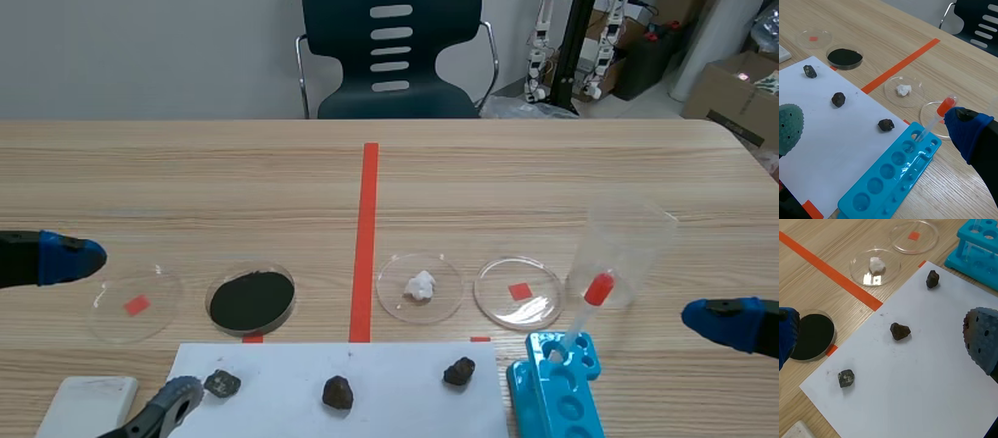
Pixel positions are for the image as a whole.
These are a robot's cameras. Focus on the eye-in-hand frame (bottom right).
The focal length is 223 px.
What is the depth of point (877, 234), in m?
0.449
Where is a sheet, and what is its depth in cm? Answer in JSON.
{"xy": [922, 393], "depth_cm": 28.1}
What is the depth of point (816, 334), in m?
0.344
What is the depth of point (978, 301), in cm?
33.5
